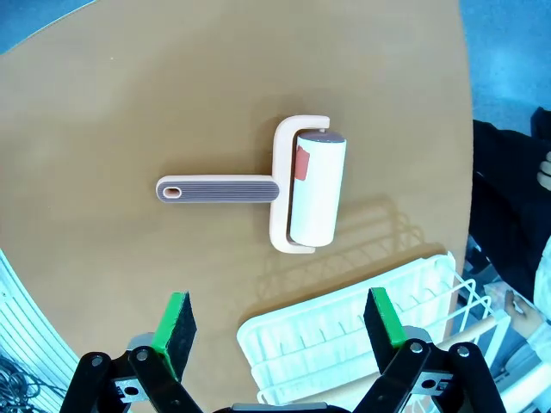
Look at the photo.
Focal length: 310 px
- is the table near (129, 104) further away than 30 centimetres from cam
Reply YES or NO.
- NO
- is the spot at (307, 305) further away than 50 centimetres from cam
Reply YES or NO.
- NO
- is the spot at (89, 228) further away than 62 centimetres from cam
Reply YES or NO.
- NO
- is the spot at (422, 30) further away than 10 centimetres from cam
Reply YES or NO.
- YES
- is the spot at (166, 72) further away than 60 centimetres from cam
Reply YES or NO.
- NO
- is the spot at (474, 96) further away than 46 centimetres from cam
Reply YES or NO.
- YES
